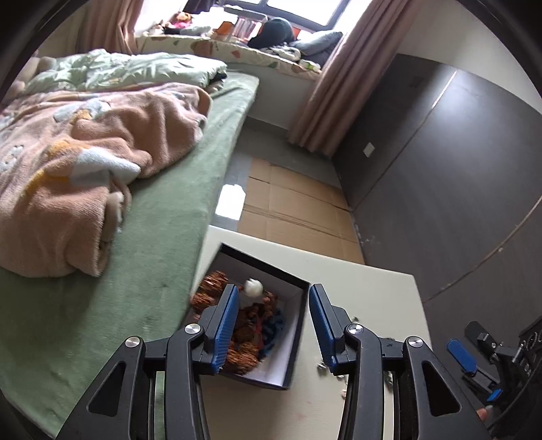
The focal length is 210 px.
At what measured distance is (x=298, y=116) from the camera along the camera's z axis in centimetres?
137.4

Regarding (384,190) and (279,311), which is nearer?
(279,311)

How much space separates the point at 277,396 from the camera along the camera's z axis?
176 millimetres

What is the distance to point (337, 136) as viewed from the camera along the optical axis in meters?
1.460

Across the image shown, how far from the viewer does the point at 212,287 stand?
165 millimetres

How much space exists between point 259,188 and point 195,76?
683 mm

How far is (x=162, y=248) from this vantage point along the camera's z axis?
23.3cm

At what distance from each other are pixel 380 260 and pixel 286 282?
887 millimetres

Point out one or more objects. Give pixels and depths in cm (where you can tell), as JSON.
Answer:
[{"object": "pink blanket", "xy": [85, 162]}, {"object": "white bead", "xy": [253, 288], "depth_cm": 19.1}, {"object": "green sheet", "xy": [163, 244], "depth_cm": 23.7}, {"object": "cream table", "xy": [356, 281], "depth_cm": 32.3}, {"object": "dark wardrobe", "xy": [440, 162], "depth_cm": 65.2}, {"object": "black box", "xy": [298, 325], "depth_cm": 18.5}]

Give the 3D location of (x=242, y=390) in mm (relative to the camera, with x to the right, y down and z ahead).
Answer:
(-31, 159, 169)

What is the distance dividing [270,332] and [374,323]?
189mm

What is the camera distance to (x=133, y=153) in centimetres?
24.9

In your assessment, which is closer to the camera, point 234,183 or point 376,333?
point 376,333

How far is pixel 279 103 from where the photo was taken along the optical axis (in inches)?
54.50

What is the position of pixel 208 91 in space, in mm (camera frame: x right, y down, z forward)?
(-229, -511, 589)

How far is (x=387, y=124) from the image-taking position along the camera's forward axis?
3.405 ft

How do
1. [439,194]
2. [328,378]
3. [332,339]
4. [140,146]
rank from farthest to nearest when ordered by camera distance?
[439,194]
[140,146]
[328,378]
[332,339]

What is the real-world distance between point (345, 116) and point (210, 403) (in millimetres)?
1686
